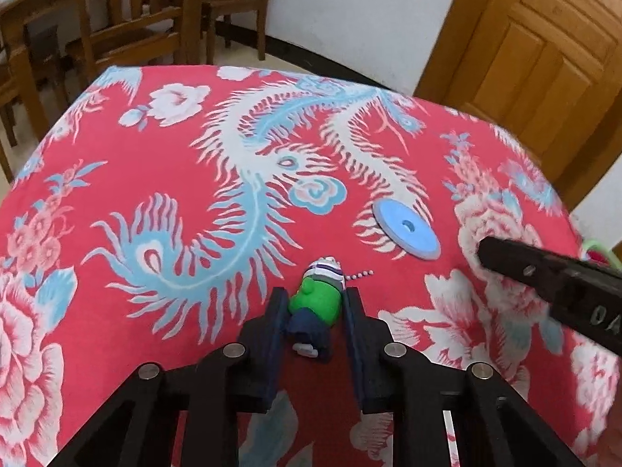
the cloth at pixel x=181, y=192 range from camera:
6.3 inches
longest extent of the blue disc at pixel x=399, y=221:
2.1 inches
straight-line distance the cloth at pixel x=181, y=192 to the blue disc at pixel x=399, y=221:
5.4 inches
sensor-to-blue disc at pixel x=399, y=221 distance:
7.0 inches
